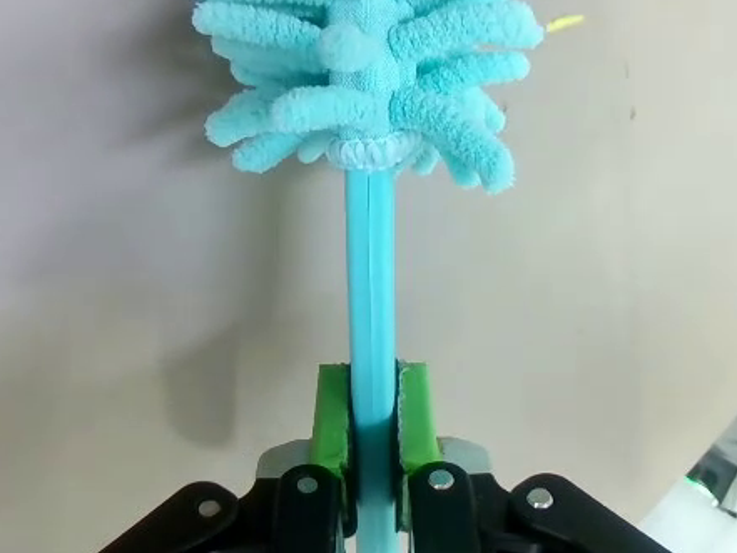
**Question:** Which is nearest the camera out of point [52, 121] and point [211, 24]?
**Answer:** It looks like point [211, 24] is nearer.

**Question:** I'm trying to tell which is farther from the camera, point [500, 495] or point [717, 161].
**Answer:** My answer is point [717, 161].

**Question:** How much more remote from the camera is point [587, 238] than point [50, 273]? (Unit: millimetres)
**Answer:** The gap is 104 mm.

**Question:** How far does the camera sit from point [667, 351]? (Unit: millimetres)
**Answer:** Somewhere near 323 mm.

